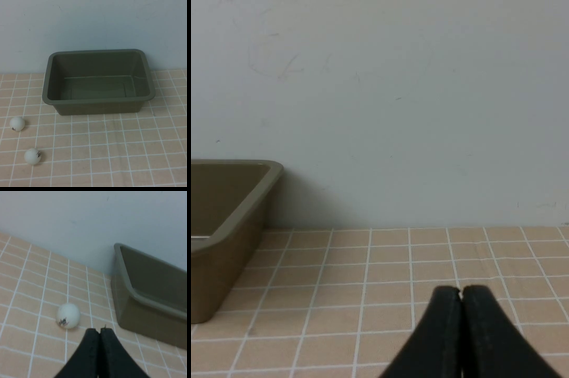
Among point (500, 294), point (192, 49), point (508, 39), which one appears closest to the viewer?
point (500, 294)

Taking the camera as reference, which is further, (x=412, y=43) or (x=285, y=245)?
(x=285, y=245)

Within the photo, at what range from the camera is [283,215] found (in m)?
0.635

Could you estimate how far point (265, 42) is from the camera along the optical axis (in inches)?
22.06

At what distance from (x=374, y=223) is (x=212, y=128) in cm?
22.3

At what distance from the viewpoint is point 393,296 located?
477 millimetres

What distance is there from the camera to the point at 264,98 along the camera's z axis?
0.584 metres

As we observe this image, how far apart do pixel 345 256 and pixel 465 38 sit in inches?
11.18

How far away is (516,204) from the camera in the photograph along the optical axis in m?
0.603

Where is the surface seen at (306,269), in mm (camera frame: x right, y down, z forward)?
(-79, 89, 535)

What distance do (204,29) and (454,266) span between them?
381mm

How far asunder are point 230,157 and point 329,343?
294 mm

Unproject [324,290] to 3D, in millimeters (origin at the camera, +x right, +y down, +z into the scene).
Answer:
(-55, 104, 494)

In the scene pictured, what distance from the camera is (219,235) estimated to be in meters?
0.414

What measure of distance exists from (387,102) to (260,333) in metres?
0.288

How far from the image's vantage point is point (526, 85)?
0.546m

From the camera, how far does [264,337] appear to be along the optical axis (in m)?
0.432

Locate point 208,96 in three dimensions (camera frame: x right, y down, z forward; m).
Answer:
(-0.196, -0.107, 0.589)

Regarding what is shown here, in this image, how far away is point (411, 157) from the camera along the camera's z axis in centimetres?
59.1

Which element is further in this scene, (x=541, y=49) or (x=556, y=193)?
(x=556, y=193)

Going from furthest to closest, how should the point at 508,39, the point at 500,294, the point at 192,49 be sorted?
the point at 192,49, the point at 508,39, the point at 500,294

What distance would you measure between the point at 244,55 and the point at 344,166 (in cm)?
16.6

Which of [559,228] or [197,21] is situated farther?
[559,228]
